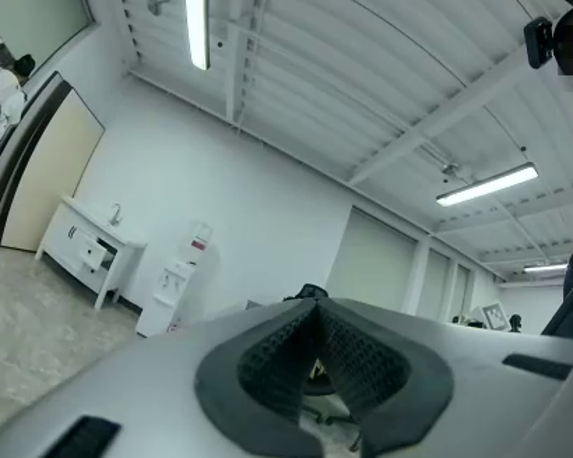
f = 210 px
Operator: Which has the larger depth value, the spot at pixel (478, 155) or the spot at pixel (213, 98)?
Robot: spot at pixel (213, 98)
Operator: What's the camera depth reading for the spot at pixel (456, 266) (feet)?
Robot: 11.3
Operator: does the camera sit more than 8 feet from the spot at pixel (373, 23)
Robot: no
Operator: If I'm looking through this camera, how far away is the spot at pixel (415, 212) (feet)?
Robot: 10.2
